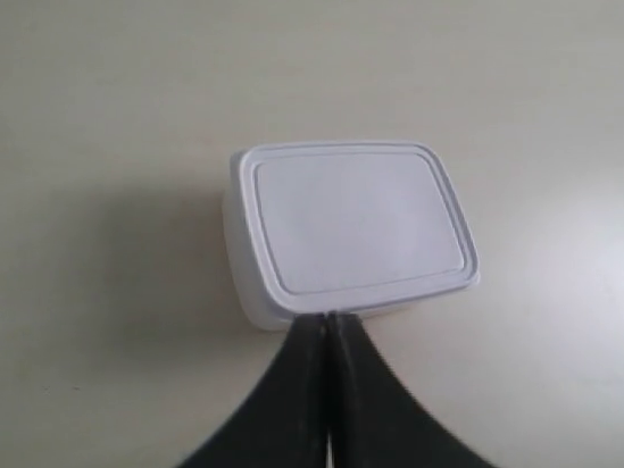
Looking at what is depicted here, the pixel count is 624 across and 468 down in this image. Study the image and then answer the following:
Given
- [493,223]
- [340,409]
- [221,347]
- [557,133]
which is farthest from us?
[557,133]

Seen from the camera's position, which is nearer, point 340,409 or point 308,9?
point 340,409

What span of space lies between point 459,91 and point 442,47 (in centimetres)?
6.3

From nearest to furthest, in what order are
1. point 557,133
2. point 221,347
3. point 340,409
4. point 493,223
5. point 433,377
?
point 340,409, point 221,347, point 433,377, point 493,223, point 557,133

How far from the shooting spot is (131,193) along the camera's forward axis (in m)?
0.424

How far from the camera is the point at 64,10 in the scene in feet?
1.536

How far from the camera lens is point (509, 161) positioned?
1.962 feet

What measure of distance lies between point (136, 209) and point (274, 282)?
0.129m

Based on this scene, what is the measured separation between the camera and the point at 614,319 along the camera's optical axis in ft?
1.826

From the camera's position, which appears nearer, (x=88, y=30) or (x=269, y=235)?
(x=269, y=235)

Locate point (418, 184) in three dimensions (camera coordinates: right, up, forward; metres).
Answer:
(0.088, 0.041, 0.455)

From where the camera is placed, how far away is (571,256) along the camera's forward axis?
1.875ft

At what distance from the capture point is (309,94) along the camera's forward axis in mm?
532

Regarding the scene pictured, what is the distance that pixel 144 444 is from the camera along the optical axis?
36.0cm

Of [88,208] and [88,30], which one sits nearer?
[88,208]

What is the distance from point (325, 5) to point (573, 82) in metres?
0.344

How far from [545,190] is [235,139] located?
0.340 metres

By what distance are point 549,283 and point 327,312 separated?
0.280 m

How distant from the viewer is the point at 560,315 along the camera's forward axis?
533 mm

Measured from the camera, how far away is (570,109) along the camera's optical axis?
2.228 feet

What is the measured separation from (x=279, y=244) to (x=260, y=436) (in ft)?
1.014

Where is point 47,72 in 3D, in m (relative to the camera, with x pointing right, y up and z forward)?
(-0.207, 0.127, 0.439)

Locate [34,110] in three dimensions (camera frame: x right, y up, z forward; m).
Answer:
(-0.208, 0.093, 0.422)
